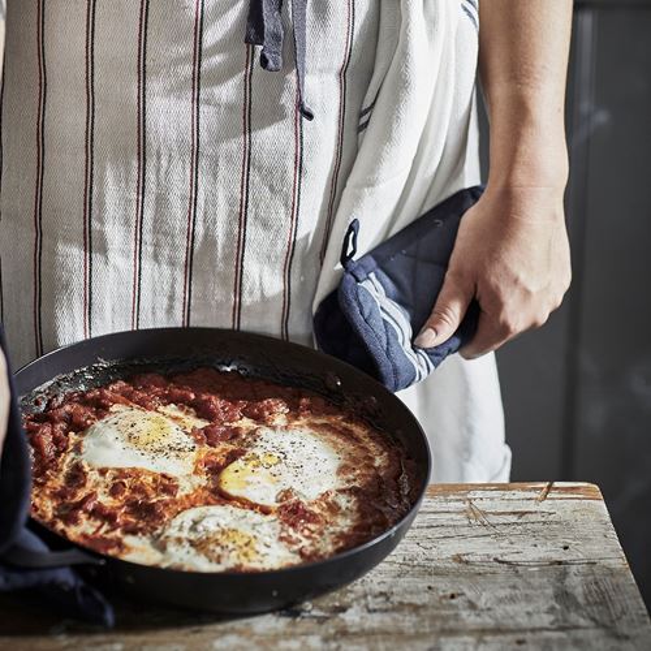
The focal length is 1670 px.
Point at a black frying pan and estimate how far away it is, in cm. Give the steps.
Pixel: (254, 363)
Edges: (74, 344), (387, 551)
Span in the image = √((387 - 74)² + (551 - 344)²) = 375 px
Physical span ≈ 26.1 cm
Distance = focal length · physical span / span in the image = 1670 · 26.1 / 375 = 116.2 cm
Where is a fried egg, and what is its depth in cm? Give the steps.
Pixel: (224, 540)
Edges: (159, 538), (300, 557)
Span in the image = √((300 - 159)² + (557 - 538)²) = 142 px
Physical span ≈ 8.5 cm
Distance = focal length · physical span / span in the image = 1670 · 8.5 / 142 = 100.0 cm
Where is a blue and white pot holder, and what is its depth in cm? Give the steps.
Pixel: (395, 298)
Edges: (358, 366), (465, 189)
Span in the image = √((465 - 358)² + (366 - 189)²) = 207 px
Physical span ≈ 15.2 cm
Distance = focal length · physical span / span in the image = 1670 · 15.2 / 207 = 122.6 cm
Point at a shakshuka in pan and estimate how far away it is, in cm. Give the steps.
Pixel: (212, 474)
Edges: (33, 458), (412, 486)
Span in the image = √((412 - 33)² + (486 - 458)²) = 380 px
Physical span ≈ 24.5 cm
Distance = focal length · physical span / span in the image = 1670 · 24.5 / 380 = 107.7 cm
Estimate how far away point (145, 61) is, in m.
1.16
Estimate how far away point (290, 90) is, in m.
1.18
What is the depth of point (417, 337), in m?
1.23
